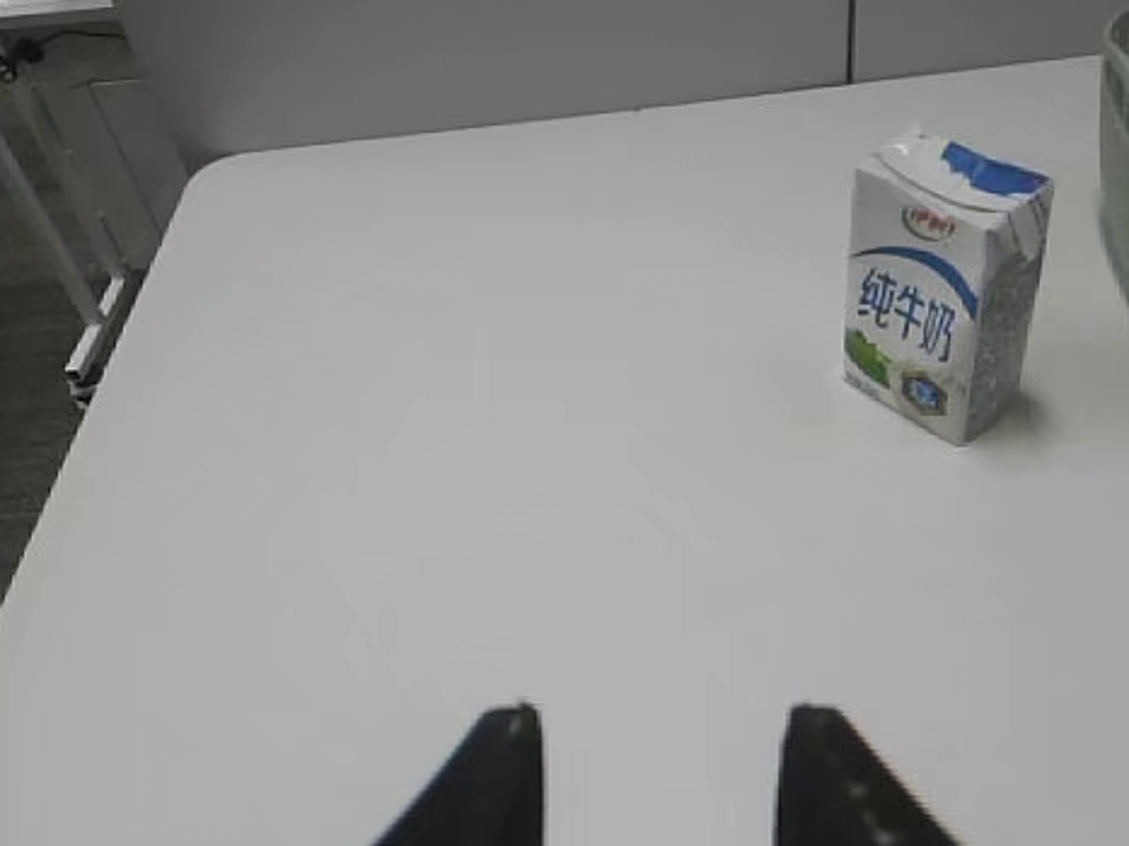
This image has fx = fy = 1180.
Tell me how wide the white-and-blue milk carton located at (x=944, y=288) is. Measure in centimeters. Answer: 6.9 cm
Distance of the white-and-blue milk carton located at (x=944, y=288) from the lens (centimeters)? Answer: 42.4 cm
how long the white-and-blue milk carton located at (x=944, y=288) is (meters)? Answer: 0.110 m
